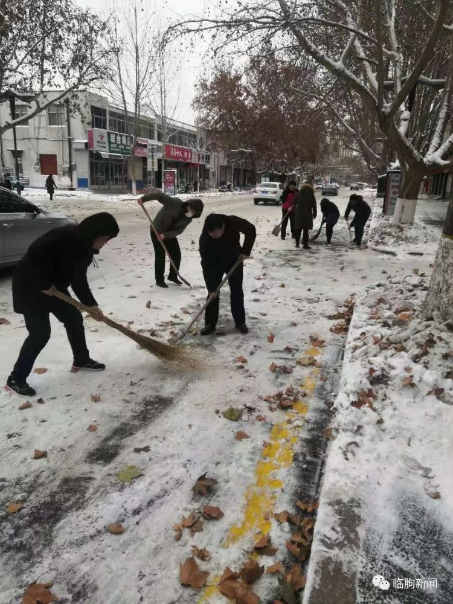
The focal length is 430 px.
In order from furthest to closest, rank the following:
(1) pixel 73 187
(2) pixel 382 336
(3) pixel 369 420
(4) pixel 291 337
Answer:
(1) pixel 73 187
(4) pixel 291 337
(2) pixel 382 336
(3) pixel 369 420

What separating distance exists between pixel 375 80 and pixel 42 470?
13208 millimetres

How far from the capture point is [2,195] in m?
7.21

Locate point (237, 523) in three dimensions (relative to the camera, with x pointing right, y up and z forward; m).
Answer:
(0.06, -1.22, 2.41)

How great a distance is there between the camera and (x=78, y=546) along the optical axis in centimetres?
225

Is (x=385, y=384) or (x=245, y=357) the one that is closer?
(x=385, y=384)

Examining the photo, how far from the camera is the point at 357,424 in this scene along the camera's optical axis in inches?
116

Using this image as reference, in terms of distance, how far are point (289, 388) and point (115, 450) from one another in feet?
5.33

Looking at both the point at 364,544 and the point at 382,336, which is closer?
the point at 364,544

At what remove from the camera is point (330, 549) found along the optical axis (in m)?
2.11

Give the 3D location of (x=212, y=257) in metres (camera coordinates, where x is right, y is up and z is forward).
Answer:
(-0.16, 0.52, 5.05)

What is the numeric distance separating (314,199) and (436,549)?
1031 cm

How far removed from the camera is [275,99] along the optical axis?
13539 millimetres

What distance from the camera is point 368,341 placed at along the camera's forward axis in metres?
4.26

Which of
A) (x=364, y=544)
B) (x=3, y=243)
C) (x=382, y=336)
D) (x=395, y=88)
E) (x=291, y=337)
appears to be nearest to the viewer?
(x=364, y=544)

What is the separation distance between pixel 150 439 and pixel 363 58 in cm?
1115

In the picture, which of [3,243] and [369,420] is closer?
[369,420]

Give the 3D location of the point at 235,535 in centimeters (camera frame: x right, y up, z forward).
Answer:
(5, -125, 232)

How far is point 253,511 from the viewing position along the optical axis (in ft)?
8.18

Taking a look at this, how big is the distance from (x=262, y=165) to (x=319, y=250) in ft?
181

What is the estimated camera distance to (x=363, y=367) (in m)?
3.76

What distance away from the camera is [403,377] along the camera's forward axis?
3.37 meters

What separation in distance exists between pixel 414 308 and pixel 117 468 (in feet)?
11.3
